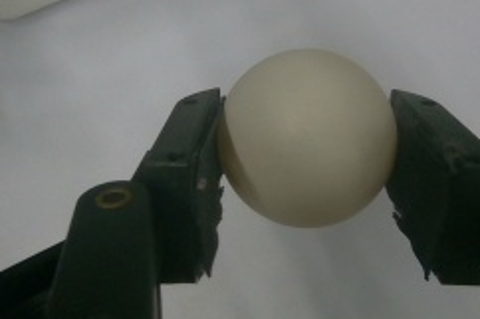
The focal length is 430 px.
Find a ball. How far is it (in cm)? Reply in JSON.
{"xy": [308, 139], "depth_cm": 7.3}
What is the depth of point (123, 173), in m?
0.215
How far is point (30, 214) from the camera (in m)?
0.206
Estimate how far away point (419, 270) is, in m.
0.216
